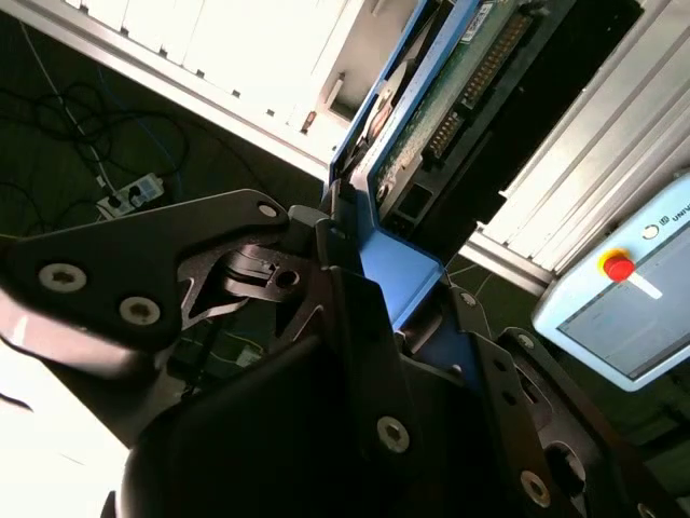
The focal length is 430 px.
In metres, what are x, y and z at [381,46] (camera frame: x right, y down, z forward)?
(0.036, -0.204, 0.412)

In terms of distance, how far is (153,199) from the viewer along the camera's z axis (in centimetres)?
138.9

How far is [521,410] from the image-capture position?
0.09 meters

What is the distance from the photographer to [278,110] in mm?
454

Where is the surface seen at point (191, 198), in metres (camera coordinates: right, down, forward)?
(-0.500, -0.193, 1.397)

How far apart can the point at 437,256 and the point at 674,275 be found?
52.8 cm

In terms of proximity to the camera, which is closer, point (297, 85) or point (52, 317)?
point (52, 317)

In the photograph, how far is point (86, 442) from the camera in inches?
2.57

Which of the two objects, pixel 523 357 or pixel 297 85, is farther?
pixel 297 85

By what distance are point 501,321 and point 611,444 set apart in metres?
1.68

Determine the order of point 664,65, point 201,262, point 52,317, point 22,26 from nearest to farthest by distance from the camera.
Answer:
1. point 52,317
2. point 201,262
3. point 664,65
4. point 22,26

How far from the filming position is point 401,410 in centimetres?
7.1

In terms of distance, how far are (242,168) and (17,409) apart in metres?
1.34

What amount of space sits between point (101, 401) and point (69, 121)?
152.1cm

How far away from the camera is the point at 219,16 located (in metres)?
0.41

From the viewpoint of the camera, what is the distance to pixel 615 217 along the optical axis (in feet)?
1.66

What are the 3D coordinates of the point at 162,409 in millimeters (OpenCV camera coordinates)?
(-29, 24, 67)

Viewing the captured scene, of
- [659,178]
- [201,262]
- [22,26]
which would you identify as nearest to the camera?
[201,262]

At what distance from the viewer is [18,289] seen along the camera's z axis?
0.204 ft

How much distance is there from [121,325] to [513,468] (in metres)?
0.07

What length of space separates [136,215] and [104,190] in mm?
1514

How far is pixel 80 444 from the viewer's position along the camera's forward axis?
66 millimetres

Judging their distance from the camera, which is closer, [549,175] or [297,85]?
[297,85]
